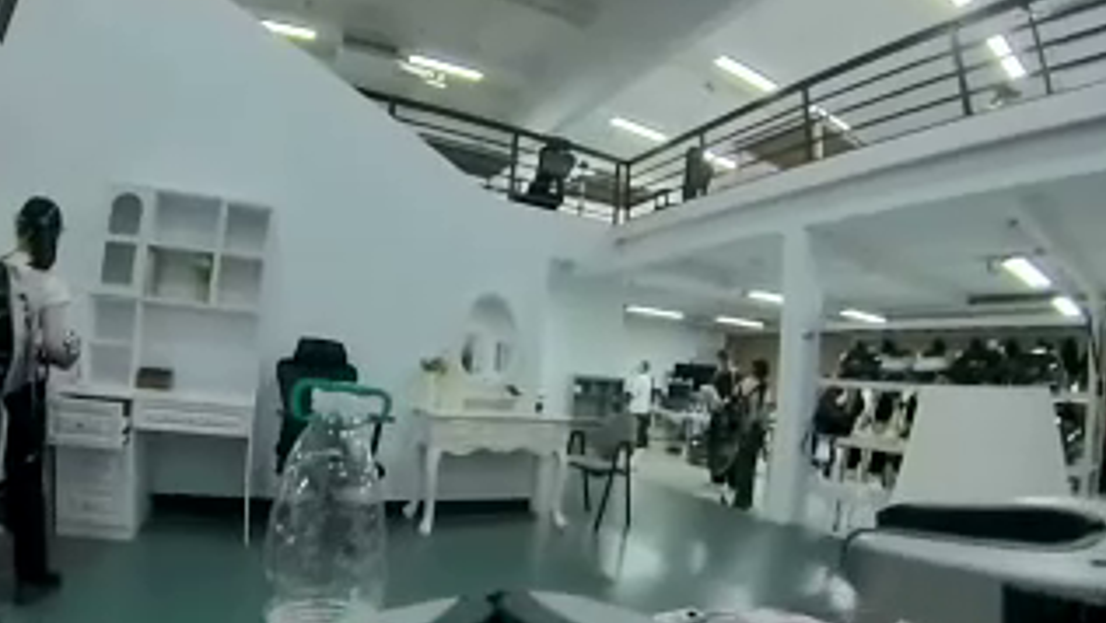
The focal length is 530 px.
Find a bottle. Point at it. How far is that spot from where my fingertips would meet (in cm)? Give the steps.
Where the fingertips would meet: pixel (529, 576), depth ≈ 11.0 cm
Bottle: pixel (327, 512), depth ≈ 33.0 cm
Ahead = object depth − fingertip depth = 33.0 − 11.0 = 22.0 cm
Right of the fingertips ≈ -11.6 cm
Down from the fingertips ≈ 6.5 cm
Distance = √(ahead² + right² + down²) = √(22.0² + (-11.6)² + 6.5²) = 25.7 cm
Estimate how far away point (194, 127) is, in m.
2.87
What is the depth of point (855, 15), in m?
4.90
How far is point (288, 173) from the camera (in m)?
3.12
